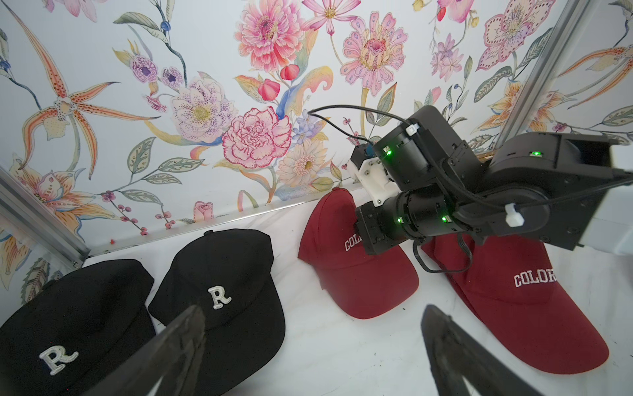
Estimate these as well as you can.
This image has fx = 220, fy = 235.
left or right for the black cap at column 218, row 275 left
How far from the tips of my gripper is the red cap at column 368, row 283 in centimetres? Roughly is fine. Number only. 29
How far does the TCP still need to travel forward to reach the level of the black cap at column 218, row 275 in centimetres? Roughly is fine. Number only. 18
